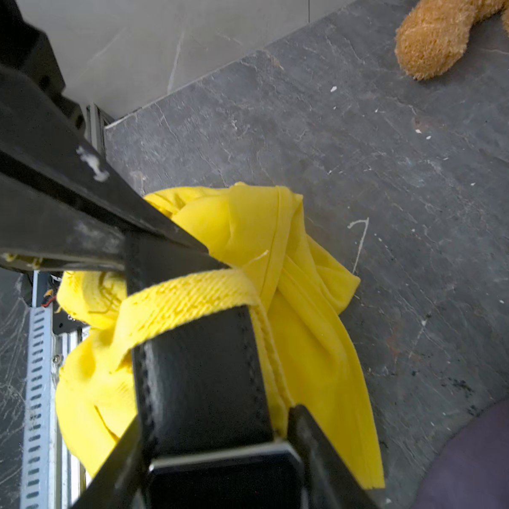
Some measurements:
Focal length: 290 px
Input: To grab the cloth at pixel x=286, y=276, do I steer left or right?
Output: Right.
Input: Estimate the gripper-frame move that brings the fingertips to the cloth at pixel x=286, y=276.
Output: Right 57 mm, down 60 mm, forward 187 mm.
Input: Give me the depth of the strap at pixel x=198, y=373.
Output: 74 mm.
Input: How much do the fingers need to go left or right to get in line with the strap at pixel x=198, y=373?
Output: Left 8 mm.
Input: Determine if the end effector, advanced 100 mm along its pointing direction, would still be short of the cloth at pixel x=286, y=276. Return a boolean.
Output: True
